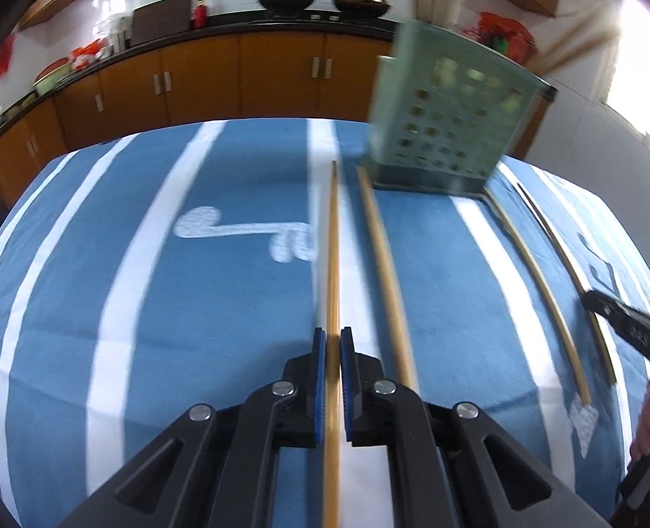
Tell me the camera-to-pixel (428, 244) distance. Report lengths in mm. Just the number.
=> 186
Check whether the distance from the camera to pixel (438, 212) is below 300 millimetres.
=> yep
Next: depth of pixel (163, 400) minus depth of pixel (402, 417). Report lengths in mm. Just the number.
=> 40
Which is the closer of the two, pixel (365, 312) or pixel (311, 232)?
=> pixel (365, 312)
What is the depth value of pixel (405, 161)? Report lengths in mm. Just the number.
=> 203
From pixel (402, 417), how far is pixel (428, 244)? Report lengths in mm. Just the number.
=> 147
